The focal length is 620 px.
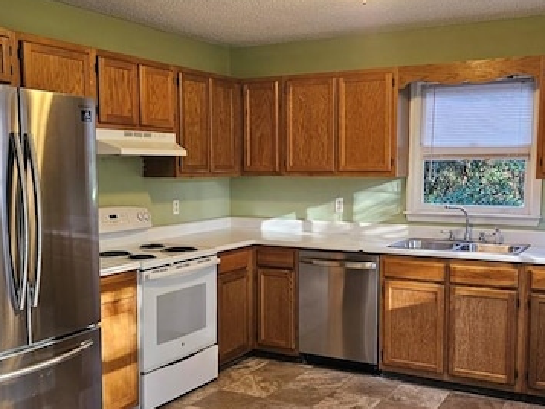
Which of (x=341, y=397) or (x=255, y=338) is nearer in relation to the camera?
(x=341, y=397)

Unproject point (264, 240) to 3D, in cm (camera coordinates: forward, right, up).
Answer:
(457, -6, -27)

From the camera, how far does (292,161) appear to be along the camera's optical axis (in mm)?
4698

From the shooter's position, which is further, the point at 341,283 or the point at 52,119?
the point at 341,283

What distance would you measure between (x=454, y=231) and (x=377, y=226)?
578mm

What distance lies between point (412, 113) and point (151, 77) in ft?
6.25

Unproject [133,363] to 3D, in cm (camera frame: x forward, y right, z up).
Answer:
(344, -78, -89)

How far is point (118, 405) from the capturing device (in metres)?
3.37

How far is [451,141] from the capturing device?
4.47 metres

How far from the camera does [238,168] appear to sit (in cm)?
490

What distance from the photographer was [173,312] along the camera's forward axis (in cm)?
369

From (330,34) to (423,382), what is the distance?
2.58 metres

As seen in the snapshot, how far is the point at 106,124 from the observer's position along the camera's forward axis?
3662 mm

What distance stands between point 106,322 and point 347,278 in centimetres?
168

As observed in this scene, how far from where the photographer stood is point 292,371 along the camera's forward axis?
429 cm

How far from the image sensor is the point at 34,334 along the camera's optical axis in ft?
8.50

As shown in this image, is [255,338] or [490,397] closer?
[490,397]

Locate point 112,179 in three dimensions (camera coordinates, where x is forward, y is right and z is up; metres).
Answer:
(4.11, -1.06, 0.17)

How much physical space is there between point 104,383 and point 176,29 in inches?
99.6

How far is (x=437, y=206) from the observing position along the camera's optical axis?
4.52 m

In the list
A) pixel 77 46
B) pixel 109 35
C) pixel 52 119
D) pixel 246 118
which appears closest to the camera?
pixel 52 119

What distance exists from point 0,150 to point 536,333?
305cm

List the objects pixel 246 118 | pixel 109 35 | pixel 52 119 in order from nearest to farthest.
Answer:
pixel 52 119 → pixel 109 35 → pixel 246 118
